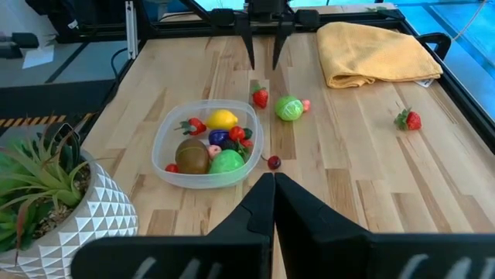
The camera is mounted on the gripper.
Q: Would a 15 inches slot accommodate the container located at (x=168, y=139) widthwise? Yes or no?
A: yes
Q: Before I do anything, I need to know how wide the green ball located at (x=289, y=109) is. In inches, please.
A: 1.9 inches
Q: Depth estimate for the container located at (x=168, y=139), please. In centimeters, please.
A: 46.3 centimeters
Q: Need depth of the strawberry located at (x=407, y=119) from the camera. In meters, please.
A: 0.434 meters
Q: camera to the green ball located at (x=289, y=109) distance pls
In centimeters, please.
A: 45.2 centimeters
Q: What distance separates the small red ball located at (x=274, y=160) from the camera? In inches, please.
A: 15.9 inches
